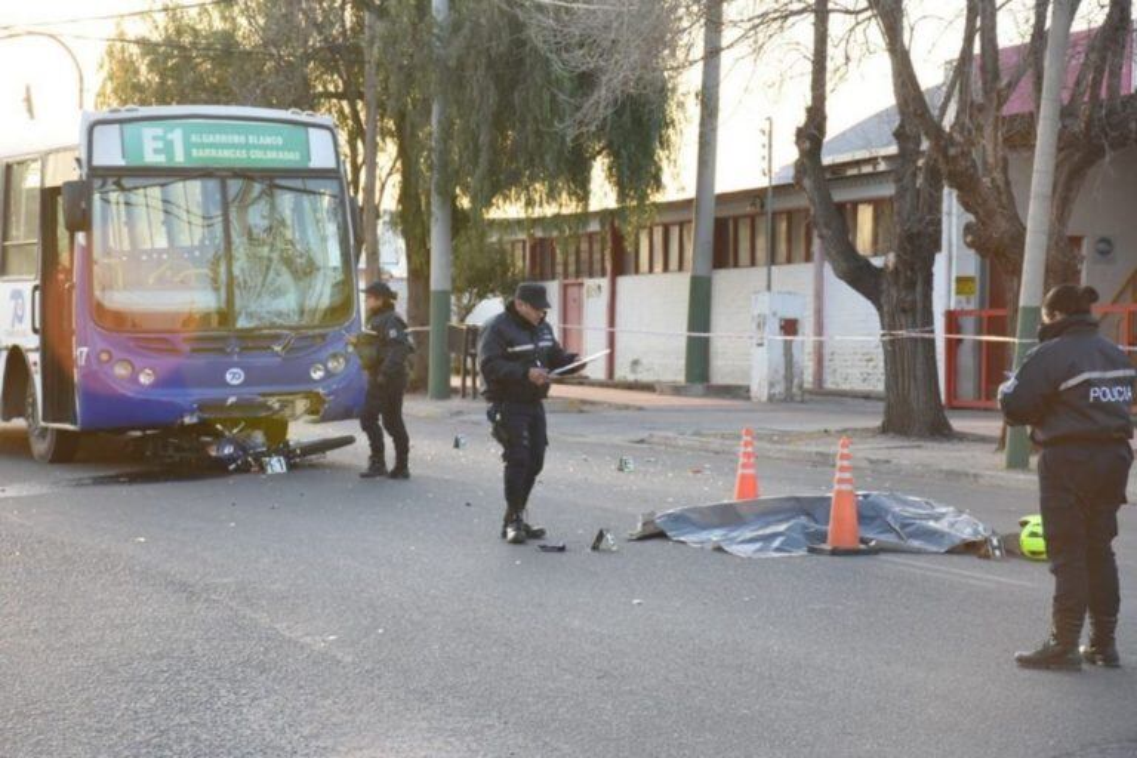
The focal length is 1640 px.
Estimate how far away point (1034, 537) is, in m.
10.55
